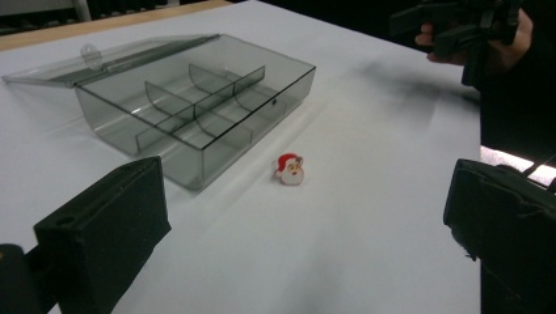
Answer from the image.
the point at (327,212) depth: 8.4 inches
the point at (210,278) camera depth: 6.4 inches
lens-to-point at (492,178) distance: 2.8 inches
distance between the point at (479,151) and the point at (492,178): 11.8 inches
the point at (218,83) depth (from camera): 11.8 inches
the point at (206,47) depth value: 12.7 inches
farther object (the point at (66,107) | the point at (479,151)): the point at (479,151)
